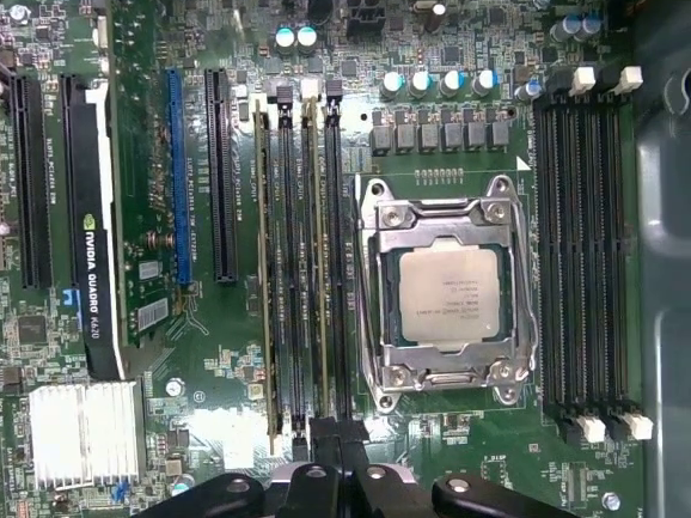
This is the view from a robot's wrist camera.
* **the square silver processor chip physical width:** 4 cm.
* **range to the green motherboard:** 21 cm.
